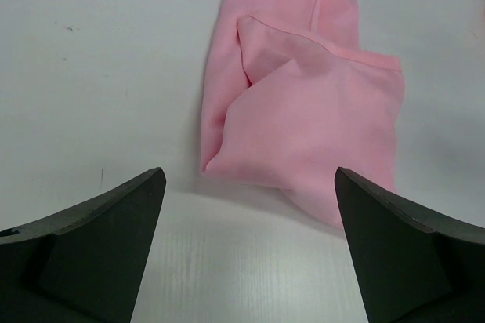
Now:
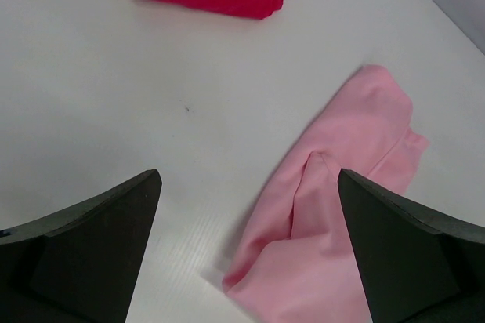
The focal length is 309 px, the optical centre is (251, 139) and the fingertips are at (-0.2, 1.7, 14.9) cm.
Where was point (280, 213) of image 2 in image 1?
[234, 83]
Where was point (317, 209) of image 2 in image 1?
[270, 57]
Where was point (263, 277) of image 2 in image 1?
[239, 127]
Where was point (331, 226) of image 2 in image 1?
[290, 56]
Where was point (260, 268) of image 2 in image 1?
[231, 123]
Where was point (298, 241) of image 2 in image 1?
[262, 81]
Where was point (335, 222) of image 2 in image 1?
[293, 52]
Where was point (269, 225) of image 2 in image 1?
[225, 94]
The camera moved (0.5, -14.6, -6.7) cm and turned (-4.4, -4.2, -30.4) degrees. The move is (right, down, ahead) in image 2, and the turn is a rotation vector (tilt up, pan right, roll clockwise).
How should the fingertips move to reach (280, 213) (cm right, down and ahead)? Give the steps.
In image 1: (234, 83)
Lens distortion: small
Corrected for the turn = (234, 83) rotated by (4.4, 4.2, 30.4) degrees = (293, 64)
Shift in y = 64 - 213 = -149 px
Pixels from centre = 64 - 139 = -75 px
Depth = (focal length * move down - pixels from centre * move ahead) / shift = (309 * (-14.6) - (-75) * (-6.7)) / (-149) = (-4511.4 - 502.5) / (-149) = -5013.9 / (-149) = 33.7 cm
Right of the camera = (x - centre x) * depth / focal length = (280 - 251) * 33.7 / 309 = 3.2 cm
Down from the camera = (y - centre y) * depth / focal length = (213 - 139) * 33.7 / 309 = 8.1 cm
Offset = (right, down, depth) - fingertips = (3.2, 8.1, 33.7) - (-0.2, 1.7, 14.9) = (3.4, 6.4, 18.8) cm
Would closing now pinch that exact spot? no
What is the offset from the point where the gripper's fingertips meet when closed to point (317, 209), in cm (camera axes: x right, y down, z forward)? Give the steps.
In image 1: (270, 57)
Lens distortion: small
Corrected for the turn = (270, 57) rotated by (4.4, 4.2, 30.4) degrees = (339, 59)
Shift in y = 59 - 209 = -150 px
Pixels from centre = 59 - 139 = -80 px
Depth = (focal length * move down - pixels from centre * move ahead) / shift = (309 * (-14.6) - (-80) * (-6.7)) / (-150) = (-4511.4 - 536) / (-150) = -5047.4 / (-150) = 33.6 cm
Right of the camera = (x - centre x) * depth / focal length = (317 - 251) * 33.6 / 309 = 7.2 cm
Down from the camera = (y - centre y) * depth / focal length = (209 - 139) * 33.6 / 309 = 7.6 cm
Offset = (right, down, depth) - fingertips = (7.2, 7.6, 33.6) - (-0.2, 1.7, 14.9) = (7.4, 5.9, 18.7) cm
Would closing now pinch that exact spot? no
